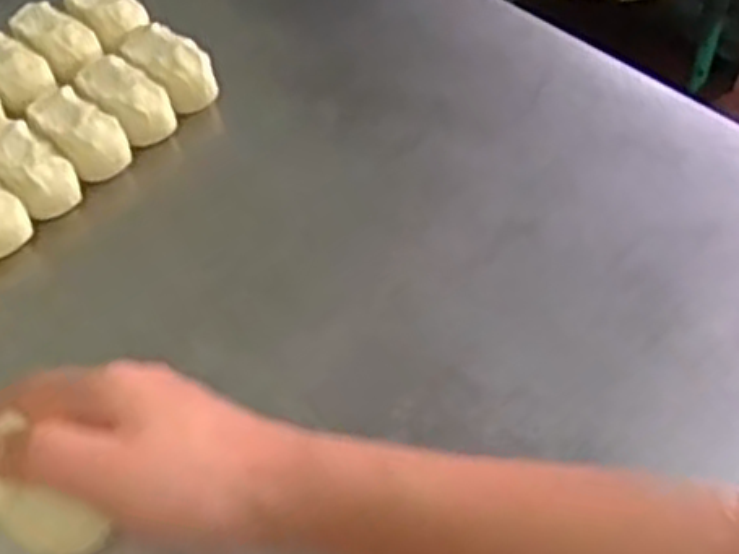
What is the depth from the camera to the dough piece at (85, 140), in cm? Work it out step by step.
Edges: (46, 94), (121, 173)
True span parallel to the image plane ≈ 7.5 cm
Span in the image = √((121 - 46)² + (173 - 94)²) = 109 px
Focal length ≈ 1070 px
Depth = focal length × true span / span in the image = 1070 × 7.5 / 109 = 73.6 cm
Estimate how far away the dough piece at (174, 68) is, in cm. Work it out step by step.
Edges: (138, 27), (213, 104)
True span parallel to the image plane ≈ 8.0 cm
Span in the image = √((213 - 138)² + (104 - 27)²) = 107 px
Depth = focal length × true span / span in the image = 1070 × 8.0 / 107 = 80.0 cm
